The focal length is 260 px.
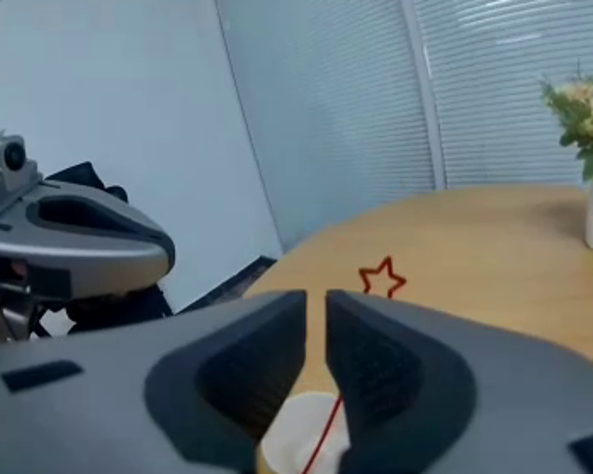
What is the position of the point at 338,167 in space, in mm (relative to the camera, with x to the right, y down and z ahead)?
(204, -326, 1178)

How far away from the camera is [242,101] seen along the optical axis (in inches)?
54.19

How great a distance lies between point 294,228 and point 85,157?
1.28 metres

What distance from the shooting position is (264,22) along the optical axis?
0.98 meters

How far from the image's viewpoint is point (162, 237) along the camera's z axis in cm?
13.9

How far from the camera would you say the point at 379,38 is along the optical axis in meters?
0.72

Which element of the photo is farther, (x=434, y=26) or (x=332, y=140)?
(x=332, y=140)

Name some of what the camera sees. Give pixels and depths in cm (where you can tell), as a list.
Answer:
- cup [301,444]
- star [383,279]: 50.9 cm

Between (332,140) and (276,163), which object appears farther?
(276,163)

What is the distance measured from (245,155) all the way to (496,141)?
1375 millimetres

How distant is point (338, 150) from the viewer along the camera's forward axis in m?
1.13

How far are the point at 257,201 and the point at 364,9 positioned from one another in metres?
1.31

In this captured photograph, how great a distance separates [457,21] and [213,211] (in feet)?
5.23

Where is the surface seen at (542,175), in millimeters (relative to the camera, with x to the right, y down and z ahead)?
(811, -146, 626)

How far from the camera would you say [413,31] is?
62.9 cm

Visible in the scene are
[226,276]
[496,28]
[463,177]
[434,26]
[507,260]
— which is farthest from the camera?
[226,276]

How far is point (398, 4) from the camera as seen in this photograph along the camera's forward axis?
606 mm

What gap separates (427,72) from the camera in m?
0.69
